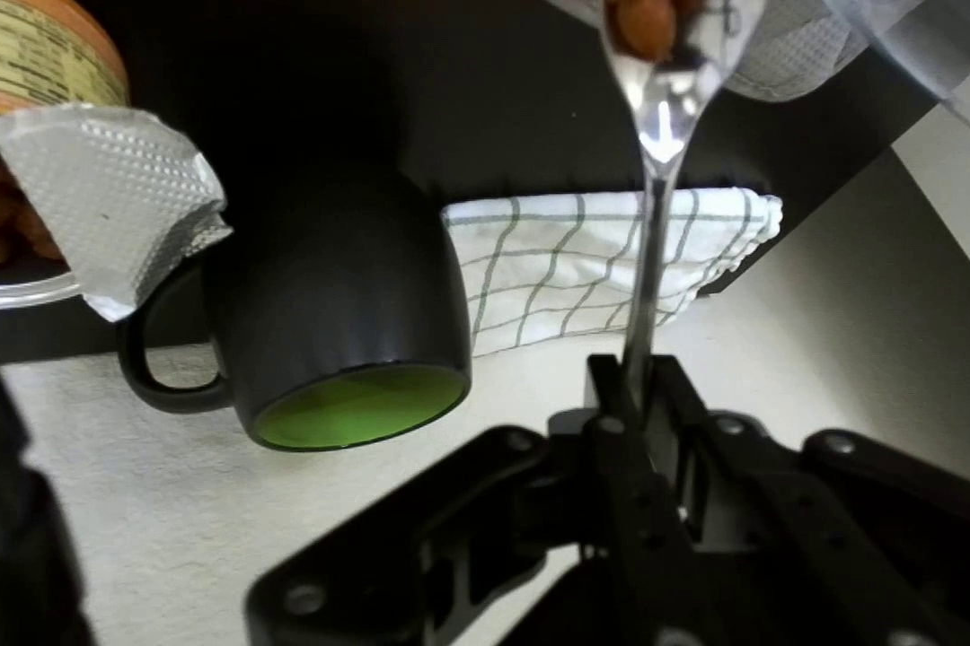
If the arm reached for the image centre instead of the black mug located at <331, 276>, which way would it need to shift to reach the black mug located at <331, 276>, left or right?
left

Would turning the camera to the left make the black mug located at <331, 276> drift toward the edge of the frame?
no

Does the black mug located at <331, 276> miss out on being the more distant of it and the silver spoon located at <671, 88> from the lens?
no

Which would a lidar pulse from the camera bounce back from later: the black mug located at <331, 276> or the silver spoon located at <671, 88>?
the black mug

